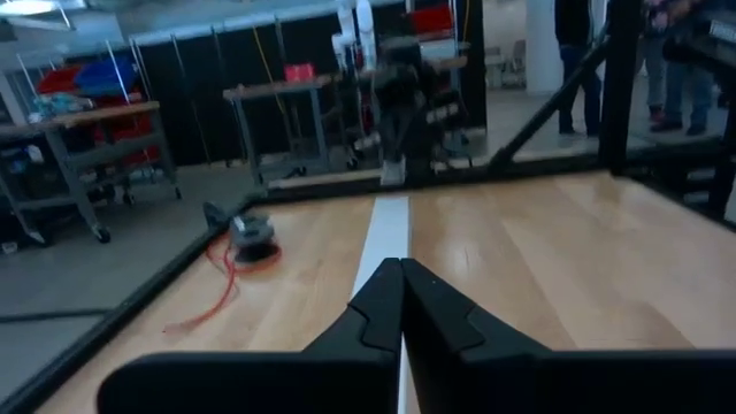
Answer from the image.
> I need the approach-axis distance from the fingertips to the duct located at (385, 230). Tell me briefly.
0.341 m ahead.
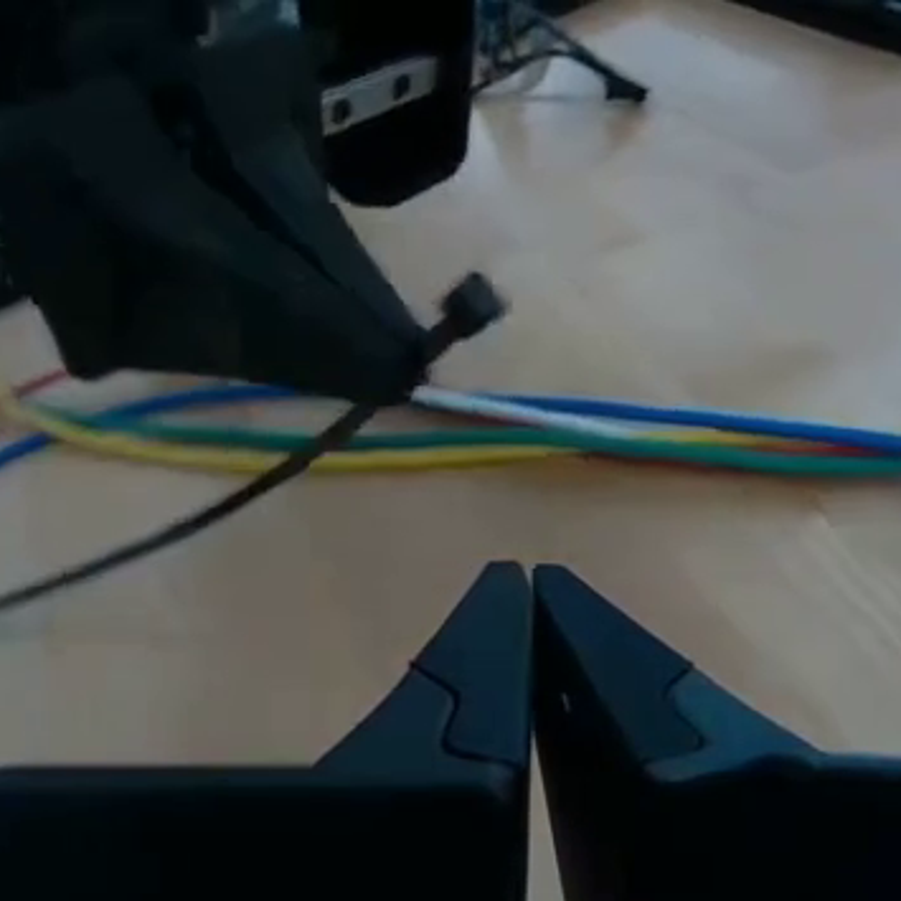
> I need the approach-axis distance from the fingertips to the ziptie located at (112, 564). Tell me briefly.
0.145 m ahead.
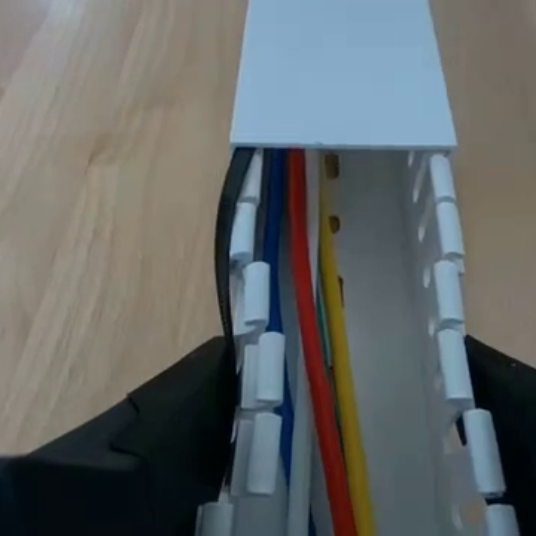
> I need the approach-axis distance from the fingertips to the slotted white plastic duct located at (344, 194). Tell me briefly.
0.065 m ahead.
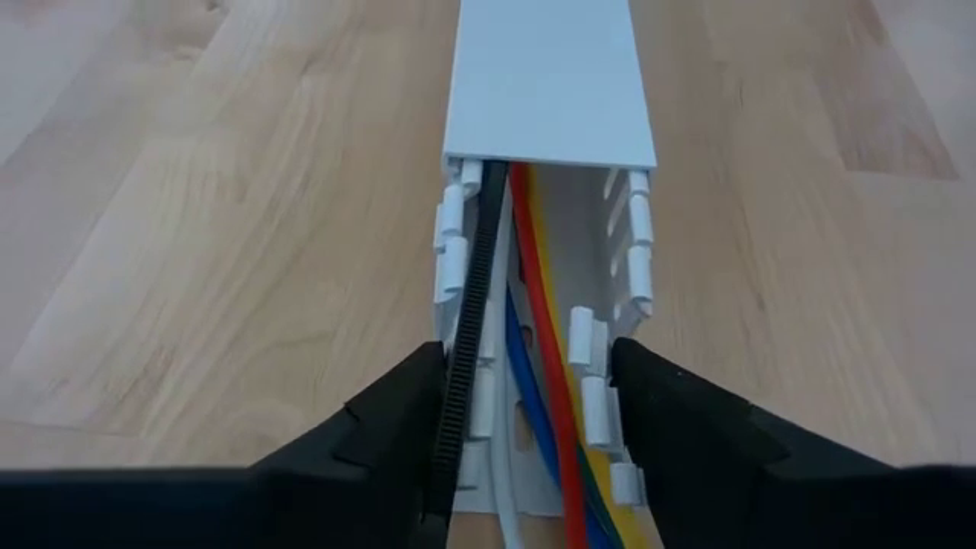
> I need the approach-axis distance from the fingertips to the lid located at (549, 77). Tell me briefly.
0.036 m ahead.
